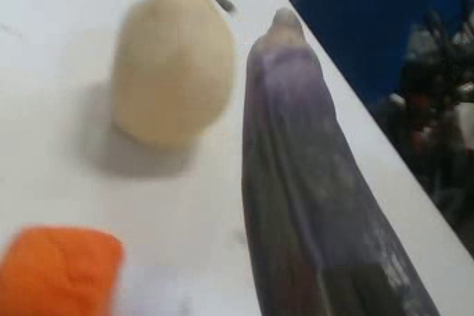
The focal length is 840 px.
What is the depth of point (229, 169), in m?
0.461
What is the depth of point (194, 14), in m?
0.399
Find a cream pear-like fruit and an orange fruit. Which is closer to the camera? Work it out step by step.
Cream pear-like fruit: pixel (172, 67), depth: about 39.7 cm
Orange fruit: pixel (50, 302), depth: about 32.1 cm
Compare the depths: 32.1 < 39.7
Closer: orange fruit
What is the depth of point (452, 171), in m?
0.798
